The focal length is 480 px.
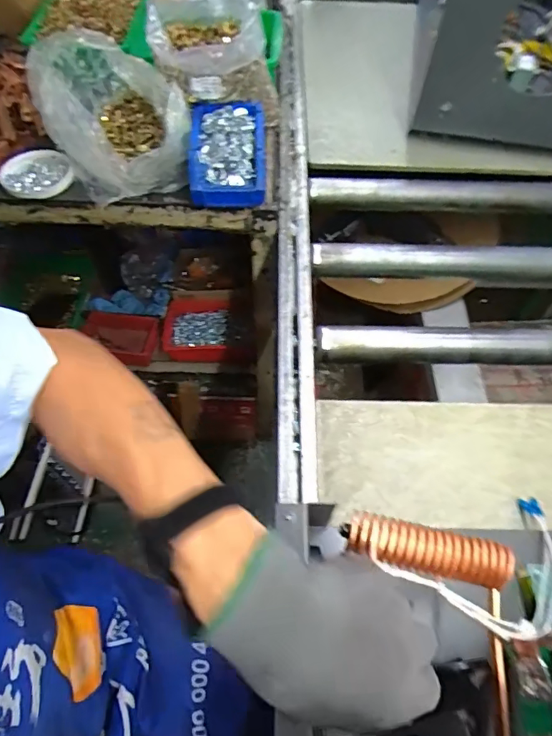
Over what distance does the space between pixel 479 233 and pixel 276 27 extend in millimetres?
504

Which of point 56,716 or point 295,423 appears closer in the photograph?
point 56,716

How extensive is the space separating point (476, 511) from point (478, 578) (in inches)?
6.42

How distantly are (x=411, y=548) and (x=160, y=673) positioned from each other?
293 mm

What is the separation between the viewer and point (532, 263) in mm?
702

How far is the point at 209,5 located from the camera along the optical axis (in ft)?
2.085

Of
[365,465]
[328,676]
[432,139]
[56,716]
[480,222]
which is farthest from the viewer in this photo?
[480,222]

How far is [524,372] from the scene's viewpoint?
43.46 inches

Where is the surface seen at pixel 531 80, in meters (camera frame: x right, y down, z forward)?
(0.436, -0.491, 0.818)

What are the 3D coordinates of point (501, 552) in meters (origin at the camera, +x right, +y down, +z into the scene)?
(0.157, 0.129, 0.335)

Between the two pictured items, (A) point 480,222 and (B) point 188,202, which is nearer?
(B) point 188,202

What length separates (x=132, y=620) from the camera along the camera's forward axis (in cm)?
48.9

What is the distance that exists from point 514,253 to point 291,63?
0.524 metres

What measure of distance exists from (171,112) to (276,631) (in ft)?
2.047

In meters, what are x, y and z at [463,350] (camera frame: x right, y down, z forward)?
(0.242, -0.022, 0.617)

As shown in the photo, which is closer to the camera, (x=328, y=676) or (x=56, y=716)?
(x=328, y=676)

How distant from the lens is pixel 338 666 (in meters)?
0.249

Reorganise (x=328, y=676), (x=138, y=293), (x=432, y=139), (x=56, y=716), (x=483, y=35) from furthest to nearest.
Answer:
(x=138, y=293) → (x=432, y=139) → (x=483, y=35) → (x=56, y=716) → (x=328, y=676)

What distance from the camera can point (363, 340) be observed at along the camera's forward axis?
0.610m

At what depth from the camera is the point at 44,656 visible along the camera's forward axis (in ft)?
1.253

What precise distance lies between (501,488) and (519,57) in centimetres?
75.1

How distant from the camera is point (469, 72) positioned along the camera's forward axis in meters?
0.674

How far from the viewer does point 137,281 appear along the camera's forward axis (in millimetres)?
1041
